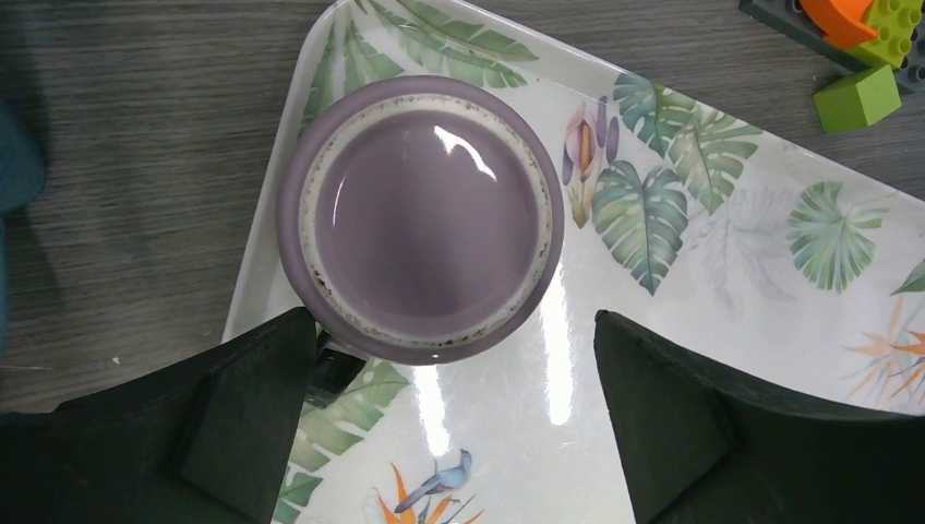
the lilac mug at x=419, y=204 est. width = 3.1 inches
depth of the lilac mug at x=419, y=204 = 5.1 inches
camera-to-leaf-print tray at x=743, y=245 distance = 10.2 inches
